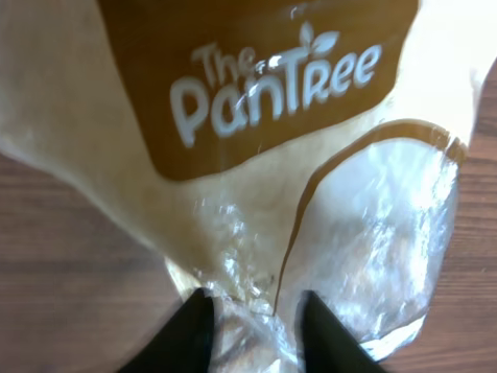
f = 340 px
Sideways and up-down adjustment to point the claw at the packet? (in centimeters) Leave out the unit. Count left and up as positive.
[0.0, 4.3]

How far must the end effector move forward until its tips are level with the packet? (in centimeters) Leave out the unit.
3.6

